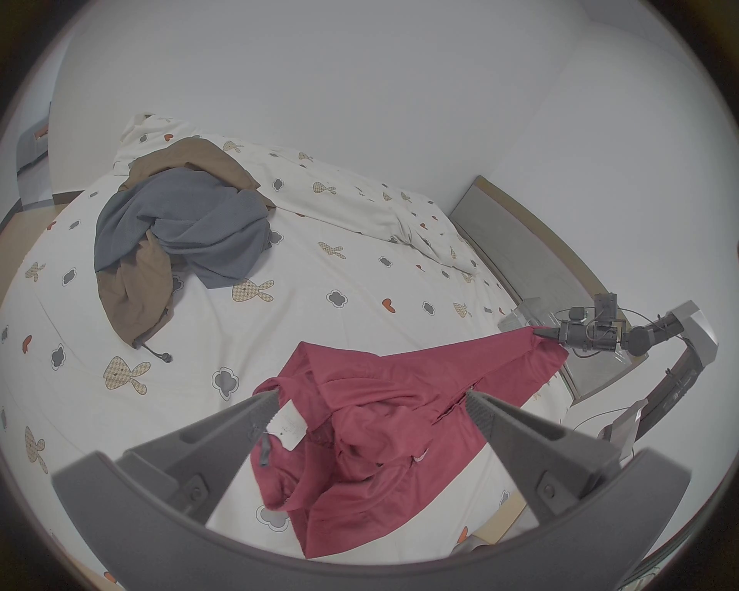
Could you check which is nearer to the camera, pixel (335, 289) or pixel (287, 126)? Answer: pixel (335, 289)
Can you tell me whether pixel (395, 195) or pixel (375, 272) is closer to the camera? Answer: pixel (375, 272)
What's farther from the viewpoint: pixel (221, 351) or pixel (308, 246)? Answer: pixel (308, 246)
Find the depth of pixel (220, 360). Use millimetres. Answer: 239
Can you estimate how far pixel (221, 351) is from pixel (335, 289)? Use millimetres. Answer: 259
